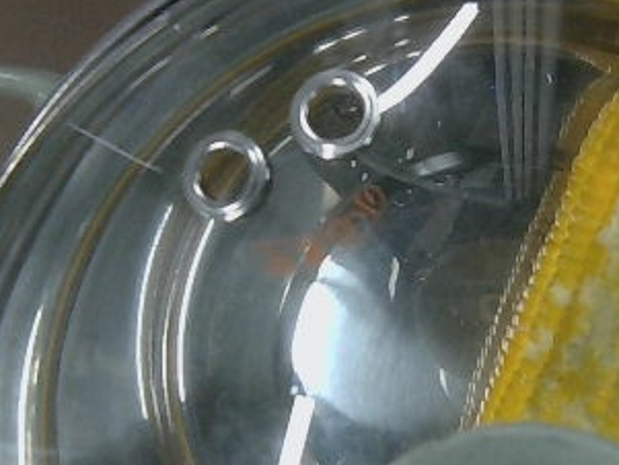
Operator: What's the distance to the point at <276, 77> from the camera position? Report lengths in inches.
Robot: 8.4 inches
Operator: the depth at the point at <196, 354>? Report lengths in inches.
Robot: 10.8 inches
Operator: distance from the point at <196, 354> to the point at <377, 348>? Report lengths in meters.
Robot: 0.057 meters
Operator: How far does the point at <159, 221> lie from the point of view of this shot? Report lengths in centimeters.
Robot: 23.4 centimeters
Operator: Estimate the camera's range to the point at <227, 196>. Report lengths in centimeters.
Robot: 25.2 centimeters
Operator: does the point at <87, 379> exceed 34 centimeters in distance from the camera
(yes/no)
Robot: No
